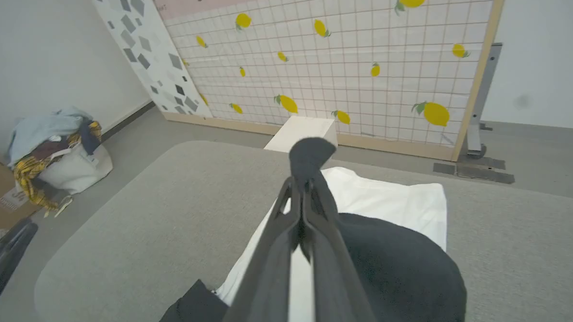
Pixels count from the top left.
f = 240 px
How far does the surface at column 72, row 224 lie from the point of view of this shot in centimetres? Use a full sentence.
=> The distance from the camera to the surface at column 72, row 224 is 118.7 centimetres.
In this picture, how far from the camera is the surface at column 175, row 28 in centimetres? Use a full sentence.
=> From the look of it, the surface at column 175, row 28 is 112.4 centimetres from the camera.
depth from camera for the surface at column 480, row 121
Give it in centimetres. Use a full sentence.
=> The surface at column 480, row 121 is at a depth of 89.0 centimetres.
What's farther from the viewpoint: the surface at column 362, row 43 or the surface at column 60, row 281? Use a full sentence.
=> As for the surface at column 362, row 43 and the surface at column 60, row 281, the farther away is the surface at column 362, row 43.
